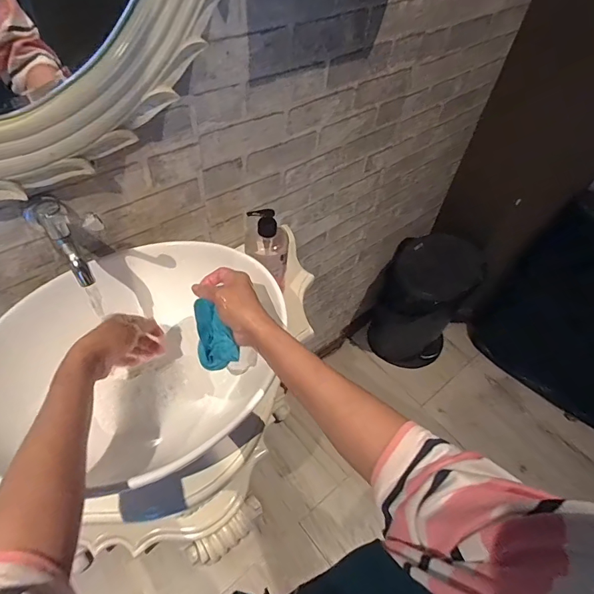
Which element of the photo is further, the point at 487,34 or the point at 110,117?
the point at 487,34

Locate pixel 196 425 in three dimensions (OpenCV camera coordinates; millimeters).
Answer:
(-132, 169, 531)

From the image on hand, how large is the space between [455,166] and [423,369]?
0.736 m

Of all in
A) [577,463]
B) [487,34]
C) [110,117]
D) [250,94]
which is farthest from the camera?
[577,463]

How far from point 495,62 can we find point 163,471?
50.55 inches

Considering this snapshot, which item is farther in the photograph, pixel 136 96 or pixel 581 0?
pixel 581 0

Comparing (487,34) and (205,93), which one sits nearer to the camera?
(205,93)

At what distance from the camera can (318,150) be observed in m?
0.781

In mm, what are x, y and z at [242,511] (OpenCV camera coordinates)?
(-155, 606, 1144)

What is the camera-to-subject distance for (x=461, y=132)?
3.948 ft

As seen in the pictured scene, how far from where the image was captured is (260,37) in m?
0.559

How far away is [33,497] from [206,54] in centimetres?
51.8

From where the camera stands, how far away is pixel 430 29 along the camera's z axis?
0.808 metres

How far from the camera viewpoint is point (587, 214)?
118.6 cm

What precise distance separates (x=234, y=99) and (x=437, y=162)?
80.1cm

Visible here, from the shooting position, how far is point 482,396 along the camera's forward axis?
4.863ft

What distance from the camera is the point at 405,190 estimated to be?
1.183 metres

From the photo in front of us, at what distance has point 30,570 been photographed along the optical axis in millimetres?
273

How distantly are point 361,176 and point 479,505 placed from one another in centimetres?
77.8

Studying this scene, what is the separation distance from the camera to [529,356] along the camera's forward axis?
164.3 cm

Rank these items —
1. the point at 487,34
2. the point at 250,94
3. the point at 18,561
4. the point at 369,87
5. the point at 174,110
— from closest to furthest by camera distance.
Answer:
the point at 18,561 → the point at 174,110 → the point at 250,94 → the point at 369,87 → the point at 487,34

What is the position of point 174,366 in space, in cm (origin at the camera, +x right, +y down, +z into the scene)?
(-18.4, 10.4, 60.6)

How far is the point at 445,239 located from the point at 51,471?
1.262 m
